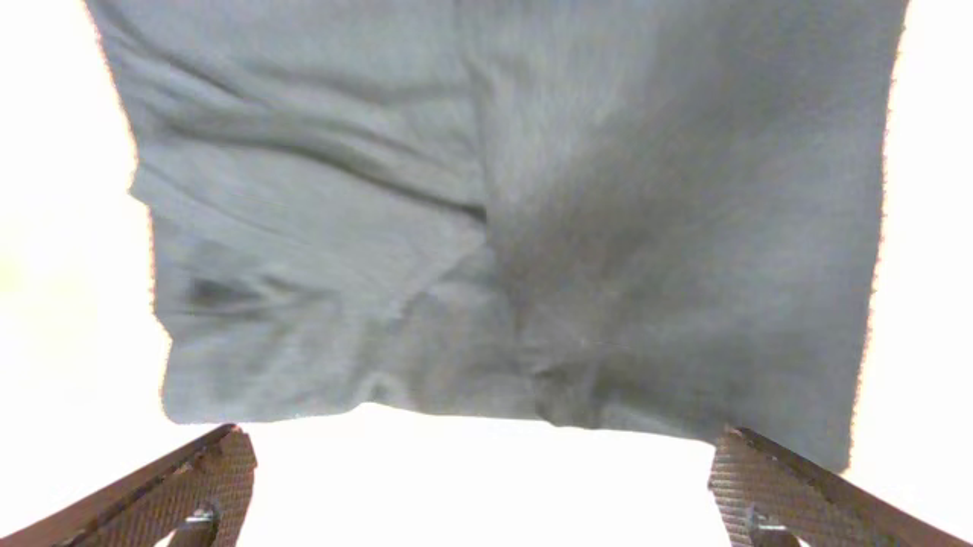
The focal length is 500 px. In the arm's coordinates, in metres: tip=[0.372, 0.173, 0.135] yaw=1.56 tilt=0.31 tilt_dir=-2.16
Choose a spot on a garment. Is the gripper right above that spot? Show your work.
Garment: pixel (514, 207)
Where the gripper would land: (563, 273)
Gap right in the picture ≈ -0.024 m
Gap up in the picture ≈ 0.029 m
Picture right, in the arm's axes = (cos(yaw), sin(yaw)) = (cos(1.56), sin(1.56)) = (0.011, 1.000)
Picture up, in the arm's axes = (-sin(yaw), cos(yaw)) = (-1.000, 0.011)
Move = gap right · picture right + gap up · picture up = -0.024 · (0.011, 1.000) + 0.029 · (-1.000, 0.011) = (-0.029, -0.024) m
Goal = tip + move = (0.372, 0.173) + (-0.029, -0.024) = (0.343, 0.149) m
Length of the move = √((-0.029)² + (-0.024)²) = 0.038 m
Lined up (within 0.02 m)? 0.038 ≥ 0.02, so no
